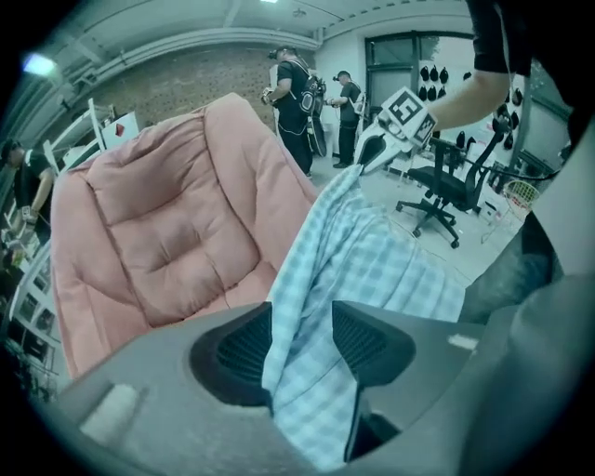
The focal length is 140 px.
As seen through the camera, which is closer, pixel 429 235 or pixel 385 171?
pixel 429 235

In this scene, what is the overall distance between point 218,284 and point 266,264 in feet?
0.450

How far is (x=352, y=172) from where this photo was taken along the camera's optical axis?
265mm

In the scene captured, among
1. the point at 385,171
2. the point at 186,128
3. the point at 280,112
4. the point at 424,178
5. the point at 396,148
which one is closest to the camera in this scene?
the point at 396,148

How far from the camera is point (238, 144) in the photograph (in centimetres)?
28.0

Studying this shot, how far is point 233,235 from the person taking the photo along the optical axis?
337 mm

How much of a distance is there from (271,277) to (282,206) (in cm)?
17.4

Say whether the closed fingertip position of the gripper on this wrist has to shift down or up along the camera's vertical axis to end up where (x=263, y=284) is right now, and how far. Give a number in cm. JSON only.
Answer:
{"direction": "down", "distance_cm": 7.2}

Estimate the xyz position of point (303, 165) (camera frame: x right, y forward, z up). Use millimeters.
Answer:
(29, 1526, 768)

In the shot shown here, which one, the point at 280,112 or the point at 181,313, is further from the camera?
the point at 280,112

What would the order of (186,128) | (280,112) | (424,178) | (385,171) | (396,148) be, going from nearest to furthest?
(396,148), (186,128), (424,178), (280,112), (385,171)

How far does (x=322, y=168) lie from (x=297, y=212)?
225.5 centimetres

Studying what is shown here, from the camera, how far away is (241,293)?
32.6 cm

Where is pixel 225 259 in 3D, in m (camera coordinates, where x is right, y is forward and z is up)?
(-0.190, 0.327, -0.068)

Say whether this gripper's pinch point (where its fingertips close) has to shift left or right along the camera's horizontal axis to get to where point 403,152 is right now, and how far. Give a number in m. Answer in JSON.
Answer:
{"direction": "right", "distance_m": 0.188}

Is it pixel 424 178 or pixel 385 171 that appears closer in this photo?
pixel 424 178

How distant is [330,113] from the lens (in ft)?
7.018

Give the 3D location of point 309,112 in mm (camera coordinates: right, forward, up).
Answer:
(78, 1113, 1154)

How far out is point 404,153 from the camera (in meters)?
0.218

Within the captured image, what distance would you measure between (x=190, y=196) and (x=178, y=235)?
0.105m

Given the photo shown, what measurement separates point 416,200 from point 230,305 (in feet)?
6.122

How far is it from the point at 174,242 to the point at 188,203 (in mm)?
106

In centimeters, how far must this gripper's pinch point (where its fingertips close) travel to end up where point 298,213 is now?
15.7

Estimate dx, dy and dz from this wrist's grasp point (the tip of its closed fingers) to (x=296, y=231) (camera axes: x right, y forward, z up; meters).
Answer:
(-0.016, 0.124, 0.056)

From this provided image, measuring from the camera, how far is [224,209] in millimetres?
334

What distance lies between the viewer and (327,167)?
2225 mm

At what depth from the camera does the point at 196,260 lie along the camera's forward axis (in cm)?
30.8
